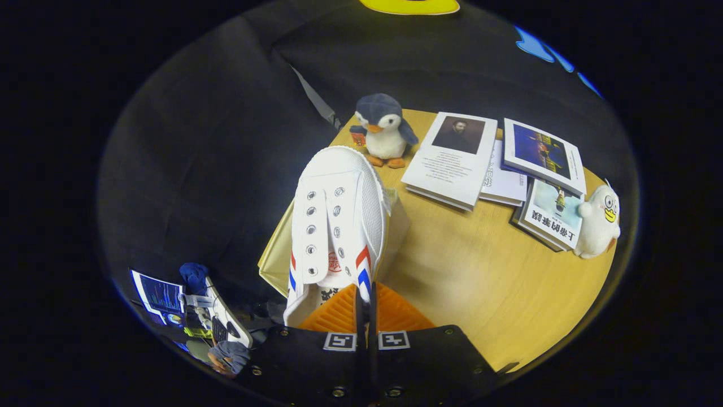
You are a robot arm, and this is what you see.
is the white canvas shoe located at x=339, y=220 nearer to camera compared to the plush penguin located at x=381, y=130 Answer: Yes
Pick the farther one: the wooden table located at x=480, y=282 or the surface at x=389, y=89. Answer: The surface at x=389, y=89
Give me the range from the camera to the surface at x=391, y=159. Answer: Around 19.1 inches
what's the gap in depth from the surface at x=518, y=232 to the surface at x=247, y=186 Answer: Around 19.1 inches
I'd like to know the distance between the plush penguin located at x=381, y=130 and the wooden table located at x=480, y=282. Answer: Around 17.0 inches
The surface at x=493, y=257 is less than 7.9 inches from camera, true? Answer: No
